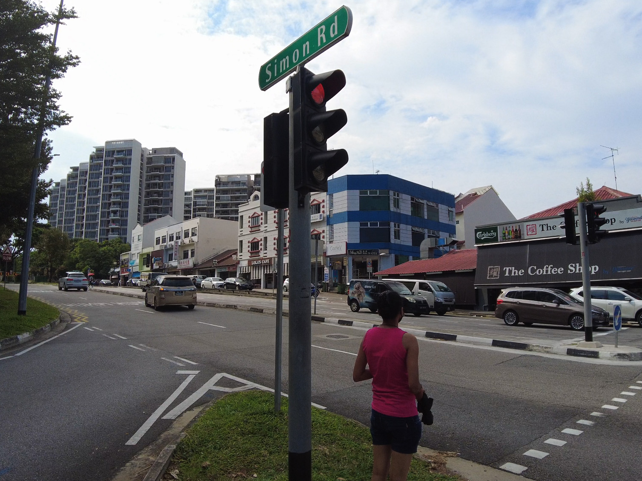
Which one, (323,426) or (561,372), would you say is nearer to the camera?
(323,426)

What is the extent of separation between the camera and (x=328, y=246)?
45308 mm

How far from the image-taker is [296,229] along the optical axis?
3545 mm

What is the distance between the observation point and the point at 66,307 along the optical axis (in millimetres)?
25669

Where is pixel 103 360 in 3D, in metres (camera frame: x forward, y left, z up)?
(10.11, 4.77, -2.62)

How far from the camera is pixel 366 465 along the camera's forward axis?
4.22 metres

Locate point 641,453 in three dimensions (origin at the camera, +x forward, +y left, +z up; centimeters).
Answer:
(471, -331, -220)

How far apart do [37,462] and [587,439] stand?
228 inches

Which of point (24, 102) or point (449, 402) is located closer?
point (449, 402)

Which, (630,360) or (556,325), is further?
(556,325)

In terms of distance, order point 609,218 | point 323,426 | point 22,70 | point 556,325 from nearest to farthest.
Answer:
point 323,426 → point 22,70 → point 556,325 → point 609,218

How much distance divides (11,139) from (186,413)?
9.43 m

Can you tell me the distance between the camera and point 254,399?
6.13 meters

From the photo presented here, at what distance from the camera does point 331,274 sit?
4599 cm

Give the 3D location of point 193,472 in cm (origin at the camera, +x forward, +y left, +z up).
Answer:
(399, 111, -201)

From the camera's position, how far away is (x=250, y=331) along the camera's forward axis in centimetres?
1533

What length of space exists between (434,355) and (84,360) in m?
7.87

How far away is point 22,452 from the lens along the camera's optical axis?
4716mm

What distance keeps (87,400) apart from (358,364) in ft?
16.7

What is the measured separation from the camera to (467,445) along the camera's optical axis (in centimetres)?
505

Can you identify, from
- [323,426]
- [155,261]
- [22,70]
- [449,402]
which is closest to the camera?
[323,426]

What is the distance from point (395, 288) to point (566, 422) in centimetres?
1807

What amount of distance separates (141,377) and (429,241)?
3661 cm
